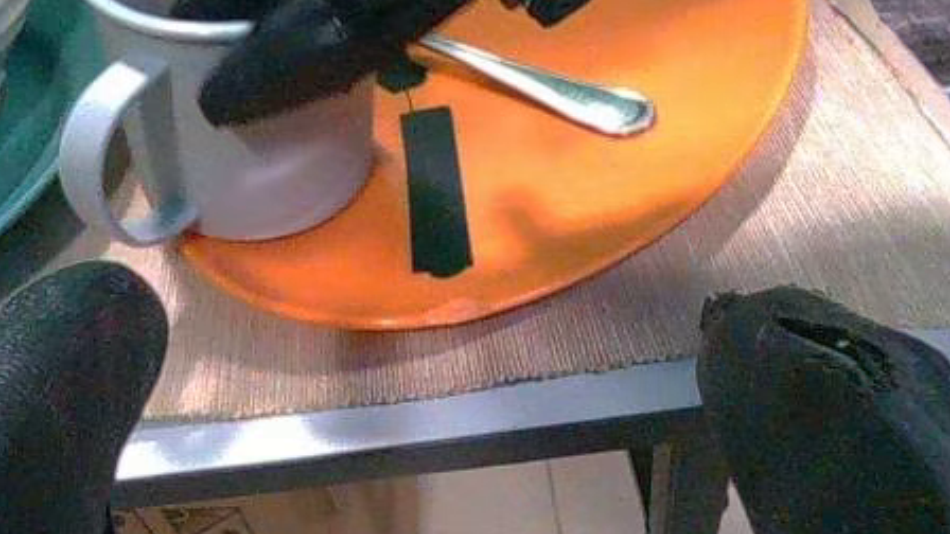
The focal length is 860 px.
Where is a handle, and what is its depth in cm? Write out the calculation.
Pixel: (132, 98)
Opposite edges: (60, 167), (176, 145)
Span in pixels = √((176 − 60)² + (167 − 145)²) = 118 px
Physical span ≈ 3.2 cm
Distance from the camera = focal length × physical span / span in pixels = 860 × 3.2 / 118 = 23.3 cm
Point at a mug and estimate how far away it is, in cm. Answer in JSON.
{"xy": [274, 176], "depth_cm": 24.0}
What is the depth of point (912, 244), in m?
0.23
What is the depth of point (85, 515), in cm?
7.8
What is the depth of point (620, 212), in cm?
25.5
